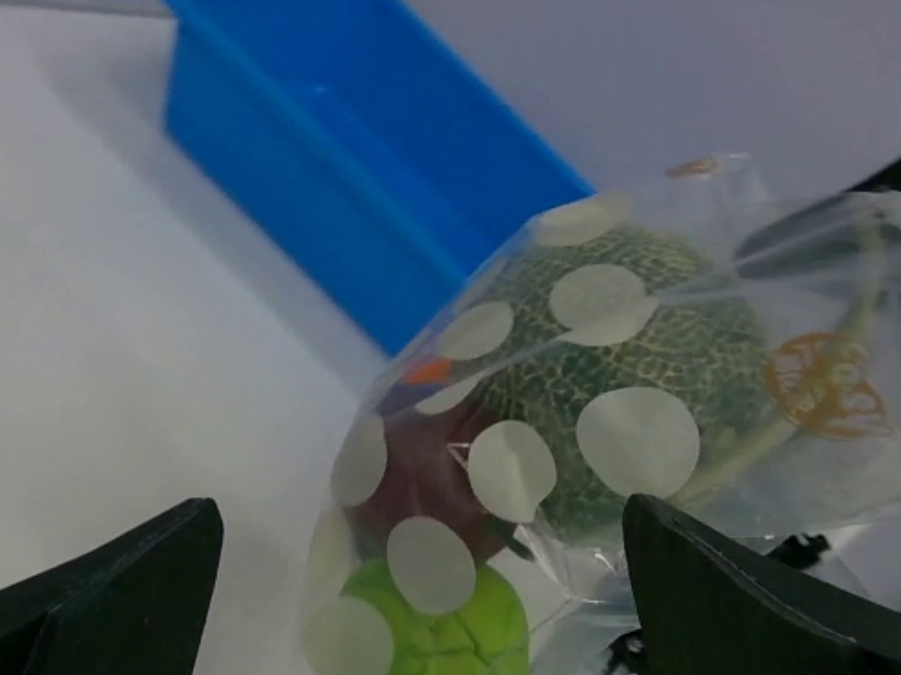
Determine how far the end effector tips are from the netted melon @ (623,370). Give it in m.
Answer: 0.078
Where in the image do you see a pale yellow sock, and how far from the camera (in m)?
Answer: No pale yellow sock in view
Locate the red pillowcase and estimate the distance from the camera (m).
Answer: Red pillowcase not visible
